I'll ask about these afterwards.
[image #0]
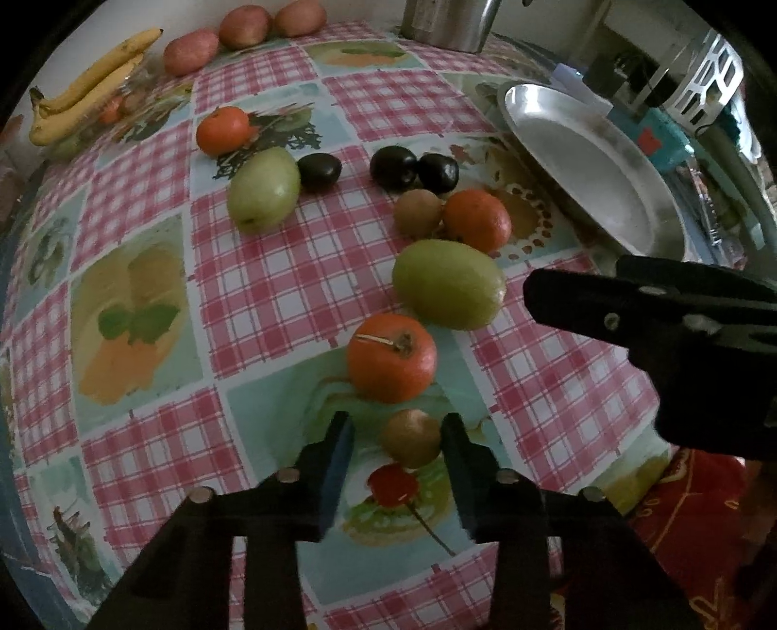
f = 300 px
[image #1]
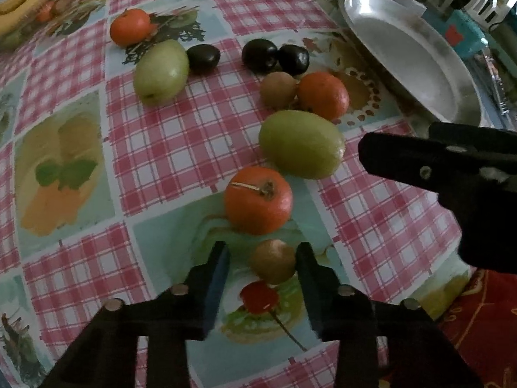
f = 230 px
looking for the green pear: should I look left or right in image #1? Left
